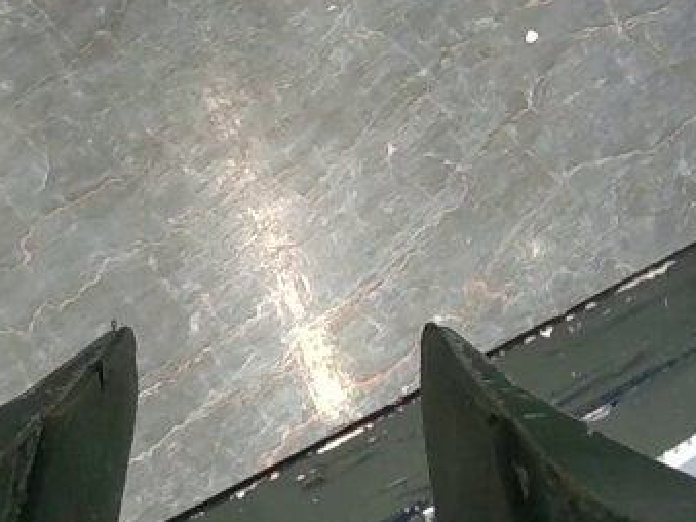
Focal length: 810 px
Prompt: Tell me the distance from the viewpoint to the surface at column 473, row 171.
A. 9 cm B. 42 cm C. 15 cm D. 25 cm
Response: B

Prompt: Measure how far the surface at column 452, row 134 and the surface at column 545, row 204 are from each other.
A. 7 cm B. 5 cm
Response: A

Prompt: Quick one: depth of the surface at column 538, row 114?
A. 43 cm B. 23 cm C. 12 cm D. 81 cm
Response: A

